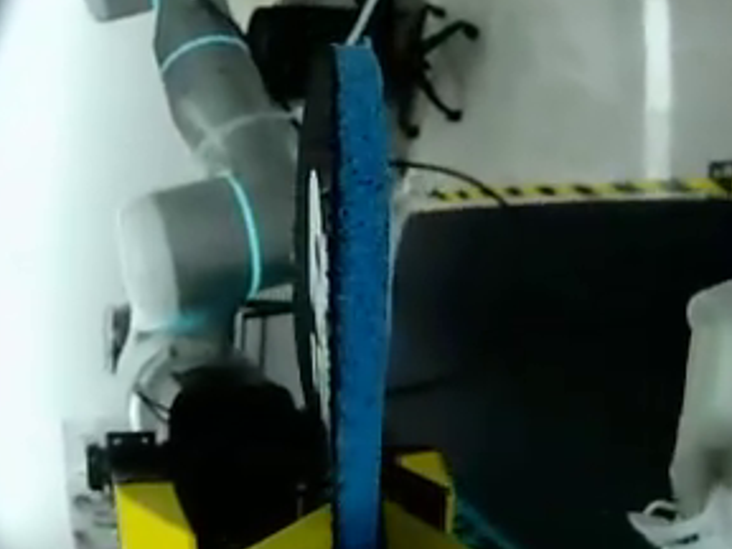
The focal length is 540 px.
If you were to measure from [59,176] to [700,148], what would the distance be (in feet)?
9.933

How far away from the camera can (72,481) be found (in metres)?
2.843

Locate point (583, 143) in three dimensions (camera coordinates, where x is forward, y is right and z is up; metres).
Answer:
(1.533, 0.670, 0.410)

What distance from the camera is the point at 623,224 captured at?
0.472 m

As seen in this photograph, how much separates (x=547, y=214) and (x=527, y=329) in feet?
0.436

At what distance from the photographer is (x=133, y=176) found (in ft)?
9.270

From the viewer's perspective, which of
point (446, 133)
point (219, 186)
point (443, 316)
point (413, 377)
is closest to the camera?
point (219, 186)

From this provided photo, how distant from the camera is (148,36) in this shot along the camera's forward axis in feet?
9.110

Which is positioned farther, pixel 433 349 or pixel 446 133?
pixel 446 133

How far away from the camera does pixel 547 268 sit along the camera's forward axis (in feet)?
1.880

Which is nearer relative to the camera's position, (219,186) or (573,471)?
(219,186)

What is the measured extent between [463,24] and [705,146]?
1.368 m

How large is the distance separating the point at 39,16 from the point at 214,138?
315.8 cm

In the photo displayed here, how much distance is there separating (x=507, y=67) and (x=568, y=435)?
1.722m

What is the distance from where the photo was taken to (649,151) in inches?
50.54

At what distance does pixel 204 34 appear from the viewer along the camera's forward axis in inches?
18.43

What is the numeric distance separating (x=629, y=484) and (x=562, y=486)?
0.093 m

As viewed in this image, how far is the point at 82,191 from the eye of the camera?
2.743 metres

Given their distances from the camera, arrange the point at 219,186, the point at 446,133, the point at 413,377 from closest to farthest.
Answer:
the point at 219,186 → the point at 413,377 → the point at 446,133

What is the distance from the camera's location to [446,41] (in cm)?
231.7

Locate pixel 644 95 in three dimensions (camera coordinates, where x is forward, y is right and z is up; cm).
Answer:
(129.3, 77.1, 50.7)

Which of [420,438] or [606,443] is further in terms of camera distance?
[420,438]

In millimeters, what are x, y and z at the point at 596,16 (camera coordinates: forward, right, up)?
(1467, 732, 834)
